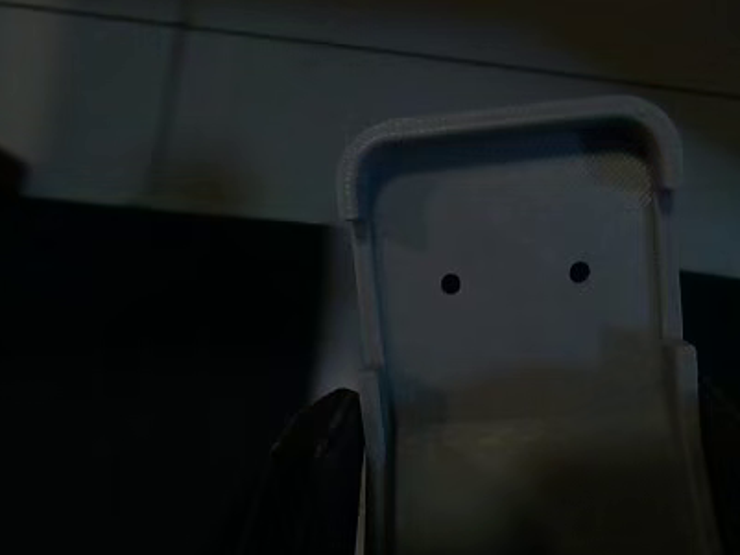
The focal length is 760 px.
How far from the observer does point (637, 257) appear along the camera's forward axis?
0.106 meters

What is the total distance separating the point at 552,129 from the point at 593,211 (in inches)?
0.53

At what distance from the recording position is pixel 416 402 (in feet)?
0.361

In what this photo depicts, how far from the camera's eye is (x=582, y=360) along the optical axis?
106 mm

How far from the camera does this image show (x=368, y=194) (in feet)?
0.365

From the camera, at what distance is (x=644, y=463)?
0.324 ft

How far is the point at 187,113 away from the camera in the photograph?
2.384 feet

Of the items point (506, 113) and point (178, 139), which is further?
point (178, 139)

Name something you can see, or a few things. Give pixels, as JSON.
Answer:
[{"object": "clear plastic tray", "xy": [528, 421]}]

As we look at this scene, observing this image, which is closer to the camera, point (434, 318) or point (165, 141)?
point (434, 318)

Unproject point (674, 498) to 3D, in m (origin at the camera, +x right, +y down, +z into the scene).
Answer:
(0.041, 0.030, 0.095)

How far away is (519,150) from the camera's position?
11.0 centimetres

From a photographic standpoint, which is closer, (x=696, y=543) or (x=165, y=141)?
(x=696, y=543)

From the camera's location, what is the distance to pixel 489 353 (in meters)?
0.110

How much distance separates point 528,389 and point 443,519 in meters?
0.022

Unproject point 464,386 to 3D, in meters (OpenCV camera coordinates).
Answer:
(0.014, 0.016, 0.110)

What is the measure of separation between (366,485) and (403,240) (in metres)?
0.036

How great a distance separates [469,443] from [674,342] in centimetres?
3.3
